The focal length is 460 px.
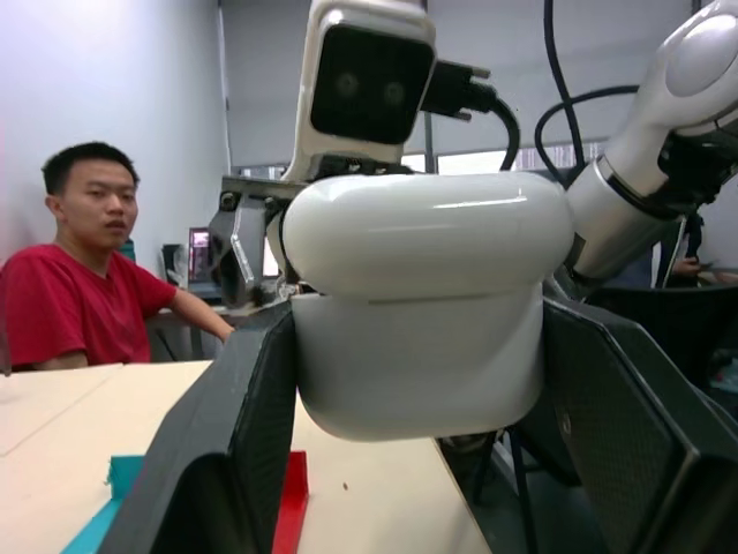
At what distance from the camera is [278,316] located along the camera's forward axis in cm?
9.0

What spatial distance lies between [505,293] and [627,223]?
0.26 metres

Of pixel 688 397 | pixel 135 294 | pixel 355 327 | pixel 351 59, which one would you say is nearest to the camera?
pixel 688 397

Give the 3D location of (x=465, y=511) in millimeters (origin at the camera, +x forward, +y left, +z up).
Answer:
(335, -73, -171)

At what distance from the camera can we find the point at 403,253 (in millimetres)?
79

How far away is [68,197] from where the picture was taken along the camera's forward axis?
1.01m

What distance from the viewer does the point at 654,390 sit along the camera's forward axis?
0.06m

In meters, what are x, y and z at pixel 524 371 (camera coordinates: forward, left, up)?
(0.088, -0.031, -0.018)

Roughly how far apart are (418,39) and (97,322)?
1100 millimetres

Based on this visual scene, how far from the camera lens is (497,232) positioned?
79 mm

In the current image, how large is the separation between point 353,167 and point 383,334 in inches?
4.58

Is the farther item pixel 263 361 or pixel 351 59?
pixel 351 59

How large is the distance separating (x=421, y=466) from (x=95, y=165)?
1.00m

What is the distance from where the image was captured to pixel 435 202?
0.262 feet

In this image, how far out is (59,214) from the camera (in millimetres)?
1028

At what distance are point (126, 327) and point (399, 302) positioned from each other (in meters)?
1.19

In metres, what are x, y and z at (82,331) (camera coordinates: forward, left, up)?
(1.025, 0.640, -0.117)

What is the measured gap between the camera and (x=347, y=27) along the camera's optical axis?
0.15 m

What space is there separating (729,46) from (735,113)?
0.107 feet

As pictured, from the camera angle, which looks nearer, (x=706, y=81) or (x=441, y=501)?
(x=706, y=81)

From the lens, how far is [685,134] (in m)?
0.25

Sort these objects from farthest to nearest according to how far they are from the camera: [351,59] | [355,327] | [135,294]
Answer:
1. [135,294]
2. [351,59]
3. [355,327]

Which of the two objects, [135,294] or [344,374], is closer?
[344,374]
